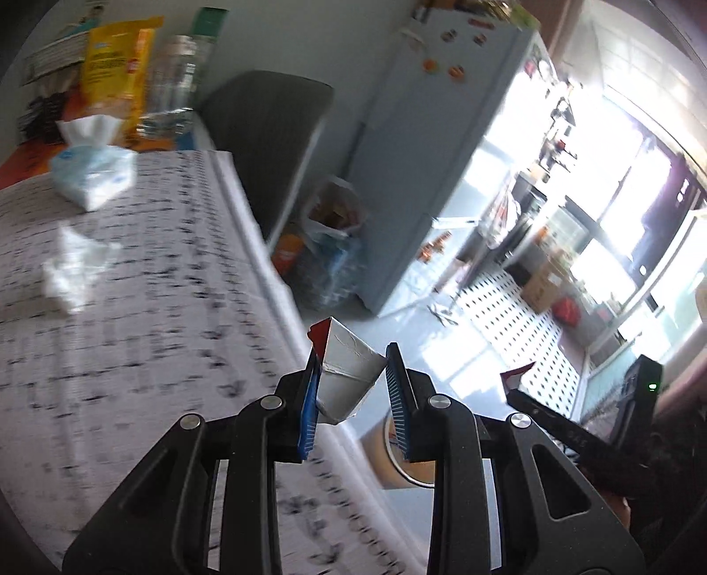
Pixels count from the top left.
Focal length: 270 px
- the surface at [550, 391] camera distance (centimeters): 139
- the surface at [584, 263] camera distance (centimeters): 209
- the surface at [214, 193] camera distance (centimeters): 32
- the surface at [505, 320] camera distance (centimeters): 178
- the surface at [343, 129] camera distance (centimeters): 105
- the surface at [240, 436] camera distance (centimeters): 6
